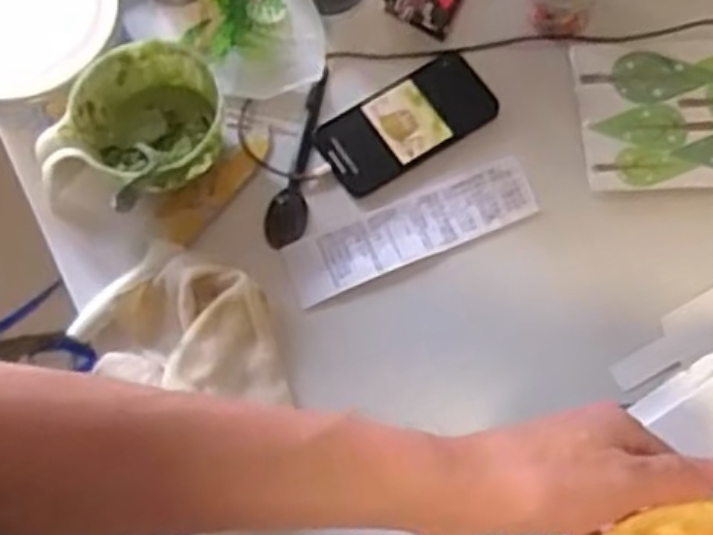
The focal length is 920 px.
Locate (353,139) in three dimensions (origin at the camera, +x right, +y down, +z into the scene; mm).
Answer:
(-3, -108, 770)

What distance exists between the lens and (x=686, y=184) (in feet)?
2.399

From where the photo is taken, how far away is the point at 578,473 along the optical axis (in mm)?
385

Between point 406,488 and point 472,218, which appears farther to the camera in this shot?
point 472,218

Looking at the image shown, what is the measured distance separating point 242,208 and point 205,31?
0.178 metres

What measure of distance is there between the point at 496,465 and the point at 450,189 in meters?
0.391

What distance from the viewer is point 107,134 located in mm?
743

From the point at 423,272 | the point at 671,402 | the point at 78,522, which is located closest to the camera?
the point at 78,522

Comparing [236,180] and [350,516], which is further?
[236,180]

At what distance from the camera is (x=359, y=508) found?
391mm

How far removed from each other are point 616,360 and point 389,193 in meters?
0.222

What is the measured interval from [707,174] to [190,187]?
16.43 inches

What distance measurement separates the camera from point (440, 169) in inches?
29.73

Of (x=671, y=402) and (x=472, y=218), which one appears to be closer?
(x=671, y=402)

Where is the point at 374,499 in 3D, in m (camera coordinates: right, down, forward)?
(0.008, 0.097, 0.389)

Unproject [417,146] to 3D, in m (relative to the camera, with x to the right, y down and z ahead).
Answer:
(0.050, -0.100, 0.760)

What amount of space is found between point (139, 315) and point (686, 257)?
426mm

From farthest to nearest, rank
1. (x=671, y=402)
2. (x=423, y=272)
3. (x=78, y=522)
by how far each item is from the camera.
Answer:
(x=423, y=272) > (x=671, y=402) > (x=78, y=522)

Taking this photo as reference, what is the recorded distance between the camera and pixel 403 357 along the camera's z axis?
70.3 cm

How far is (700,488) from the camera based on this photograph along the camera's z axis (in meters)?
0.426

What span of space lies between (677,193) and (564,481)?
0.410 metres

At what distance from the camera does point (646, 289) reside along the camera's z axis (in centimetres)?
70.2

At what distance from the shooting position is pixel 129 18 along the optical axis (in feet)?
2.730
